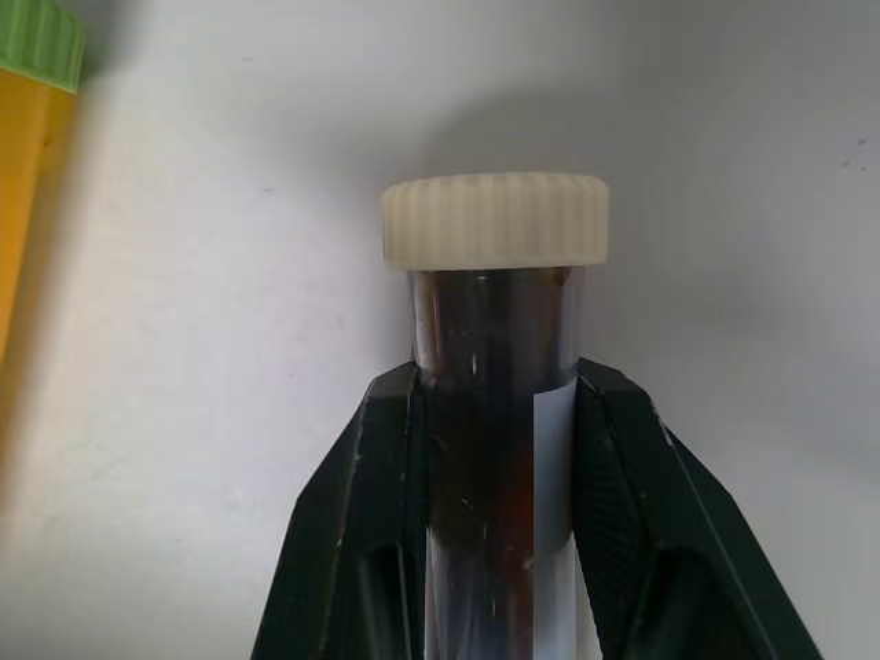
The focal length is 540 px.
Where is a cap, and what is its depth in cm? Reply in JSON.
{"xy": [495, 222], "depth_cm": 7.0}
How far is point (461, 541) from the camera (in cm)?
8.0
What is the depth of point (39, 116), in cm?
8.5
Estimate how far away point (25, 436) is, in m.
0.114
